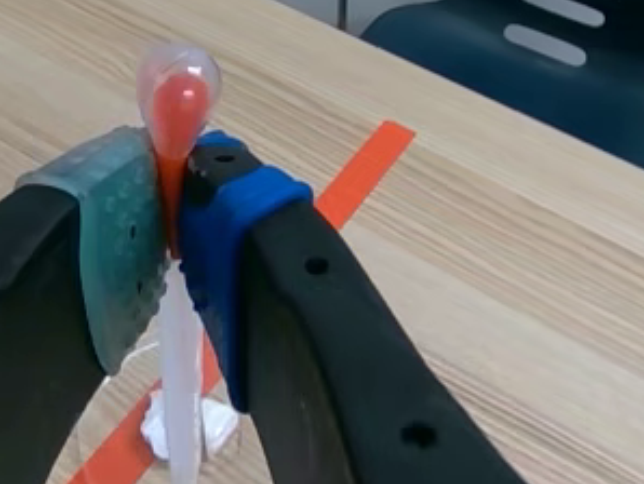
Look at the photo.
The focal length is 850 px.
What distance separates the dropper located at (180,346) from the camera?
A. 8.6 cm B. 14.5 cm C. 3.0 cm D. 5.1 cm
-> B
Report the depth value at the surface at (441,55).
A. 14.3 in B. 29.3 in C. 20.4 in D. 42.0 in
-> D
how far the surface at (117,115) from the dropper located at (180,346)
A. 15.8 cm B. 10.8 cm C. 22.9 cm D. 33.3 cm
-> D
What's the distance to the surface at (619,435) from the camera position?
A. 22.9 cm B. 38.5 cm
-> B
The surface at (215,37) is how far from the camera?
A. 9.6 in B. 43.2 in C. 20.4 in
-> C
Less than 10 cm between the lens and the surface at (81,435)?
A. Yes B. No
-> B
